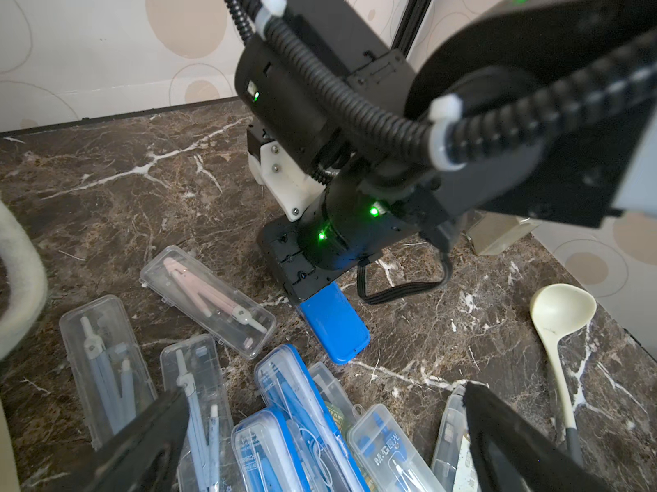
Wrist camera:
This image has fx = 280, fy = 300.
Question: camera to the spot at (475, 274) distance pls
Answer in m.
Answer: 0.392 metres

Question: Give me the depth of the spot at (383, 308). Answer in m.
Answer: 0.328 metres

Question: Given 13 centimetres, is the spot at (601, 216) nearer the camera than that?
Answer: Yes

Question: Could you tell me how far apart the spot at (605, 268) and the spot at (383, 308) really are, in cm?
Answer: 42.6 centimetres

